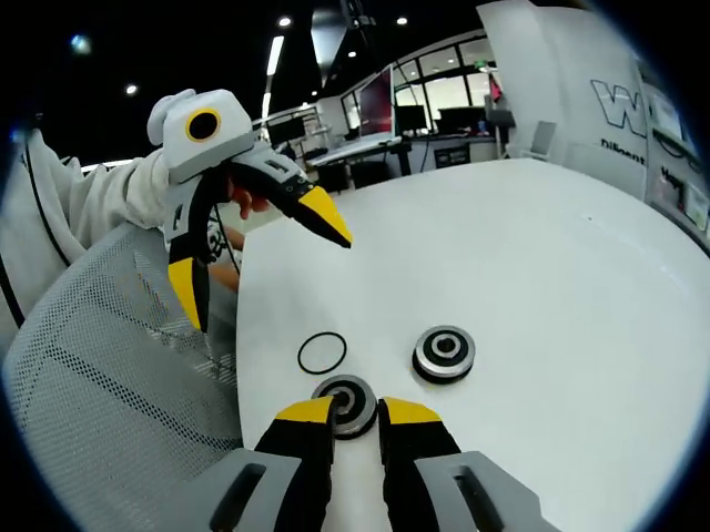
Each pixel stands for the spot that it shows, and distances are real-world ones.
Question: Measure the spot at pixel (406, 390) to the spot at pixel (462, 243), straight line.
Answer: 20.4 cm.

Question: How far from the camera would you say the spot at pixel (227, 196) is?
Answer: 20.0 cm.

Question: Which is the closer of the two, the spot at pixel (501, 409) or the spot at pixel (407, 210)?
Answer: The spot at pixel (501, 409).

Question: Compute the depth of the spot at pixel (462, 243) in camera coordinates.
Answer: 27.7 cm.

